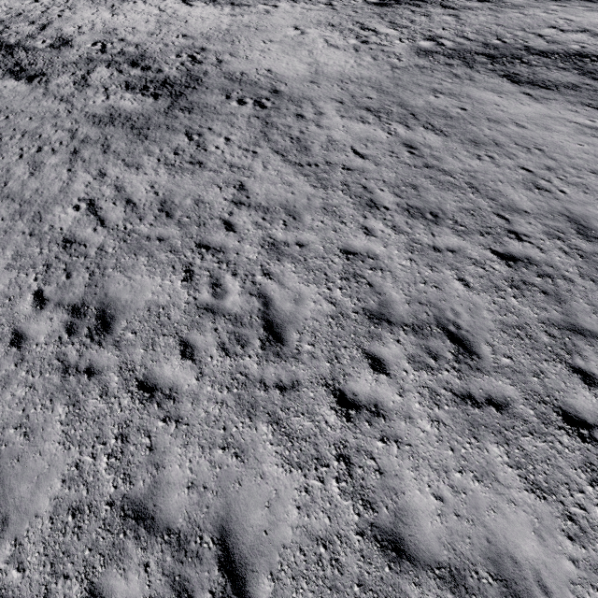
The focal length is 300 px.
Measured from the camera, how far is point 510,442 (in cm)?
531

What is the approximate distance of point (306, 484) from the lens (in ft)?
16.6

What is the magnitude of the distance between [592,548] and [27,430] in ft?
31.9

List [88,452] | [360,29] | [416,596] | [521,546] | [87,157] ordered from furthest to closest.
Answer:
[360,29] → [87,157] → [88,452] → [521,546] → [416,596]

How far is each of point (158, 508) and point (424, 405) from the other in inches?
197

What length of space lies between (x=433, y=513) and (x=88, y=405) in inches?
259

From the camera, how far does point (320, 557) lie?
4.50 meters

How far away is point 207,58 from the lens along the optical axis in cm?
1839

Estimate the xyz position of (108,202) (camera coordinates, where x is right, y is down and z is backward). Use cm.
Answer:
(-635, -323, -999)

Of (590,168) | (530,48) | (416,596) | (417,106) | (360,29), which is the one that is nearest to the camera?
(416,596)

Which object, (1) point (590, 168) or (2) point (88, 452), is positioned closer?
(2) point (88, 452)

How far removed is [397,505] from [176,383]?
4.63 m

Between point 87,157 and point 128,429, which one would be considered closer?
point 128,429

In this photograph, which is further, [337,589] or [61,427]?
[61,427]

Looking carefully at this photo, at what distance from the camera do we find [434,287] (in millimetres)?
7395

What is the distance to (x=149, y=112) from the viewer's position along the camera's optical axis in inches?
553

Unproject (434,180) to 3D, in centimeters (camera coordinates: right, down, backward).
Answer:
(455, -396, -1002)

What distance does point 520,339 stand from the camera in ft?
21.2

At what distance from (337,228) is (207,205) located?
430 centimetres

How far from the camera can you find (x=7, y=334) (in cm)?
704

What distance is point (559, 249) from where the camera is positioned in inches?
315

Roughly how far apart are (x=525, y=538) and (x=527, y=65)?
21.2 metres

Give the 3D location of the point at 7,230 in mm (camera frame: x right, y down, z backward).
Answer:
(-9109, -2143, -9328)
